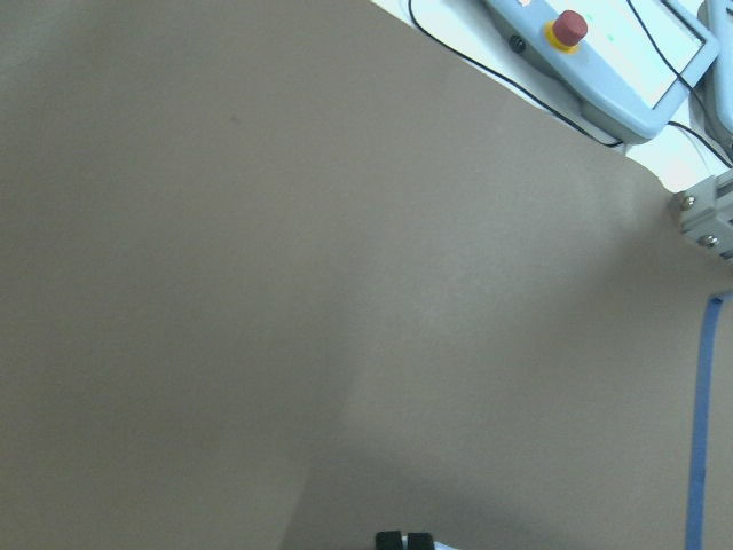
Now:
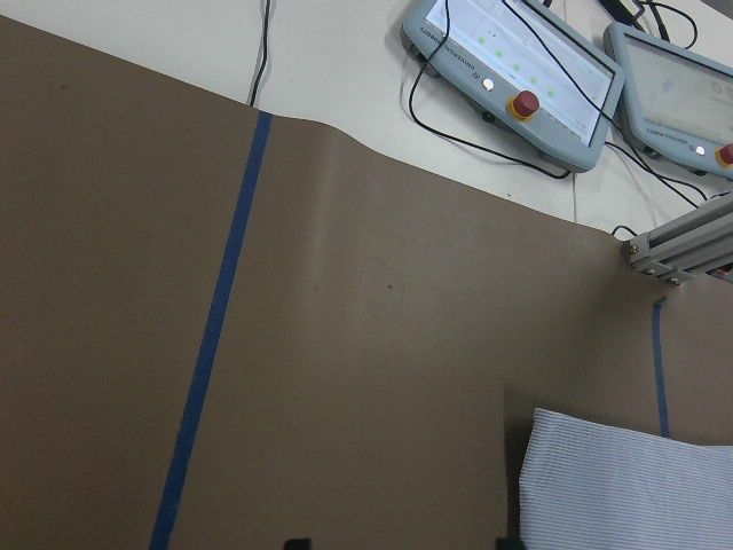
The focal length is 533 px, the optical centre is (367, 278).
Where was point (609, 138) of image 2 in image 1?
[685, 118]
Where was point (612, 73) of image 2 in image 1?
[701, 41]
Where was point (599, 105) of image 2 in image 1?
[678, 69]
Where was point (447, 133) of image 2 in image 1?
[456, 49]
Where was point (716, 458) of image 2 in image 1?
out of view
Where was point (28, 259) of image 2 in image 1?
out of view
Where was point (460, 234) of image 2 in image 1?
[397, 96]
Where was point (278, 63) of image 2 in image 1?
out of view
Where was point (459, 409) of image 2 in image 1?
[295, 343]
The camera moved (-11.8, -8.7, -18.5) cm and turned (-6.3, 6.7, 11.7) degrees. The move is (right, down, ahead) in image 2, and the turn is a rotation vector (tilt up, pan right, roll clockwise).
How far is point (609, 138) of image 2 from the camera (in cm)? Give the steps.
Match in image 1: (685, 118)
Lens distortion: small
With the camera's turn undone = (685, 118) rotated by (6.3, -6.7, -11.7) degrees = (575, 8)
Parallax in y = 8 - 138 = -130 px
Pixels from centre = 8 - 278 = -270 px
Depth = (focal length * move down - pixels from centre * move ahead) / parallax = (533 * (-8.7) - (-270) * (-18.5)) / (-130) = (-4637.1 - 4995) / (-130) = -9632.1 / (-130) = 74.1 cm
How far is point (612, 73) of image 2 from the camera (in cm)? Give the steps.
Match in image 1: (701, 41)
Lens distortion: small
With the camera's turn undone = (701, 41) rotated by (6.3, -6.7, -11.7) degrees = (578, -74)
Parallax in y = -74 - 73 = -147 px
Pixels from centre = -74 - 278 = -352 px
Depth = (focal length * move down - pixels from centre * move ahead) / parallax = (533 * (-8.7) - (-352) * (-18.5)) / (-147) = (-4637.1 - 6512) / (-147) = -11149.1 / (-147) = 75.8 cm
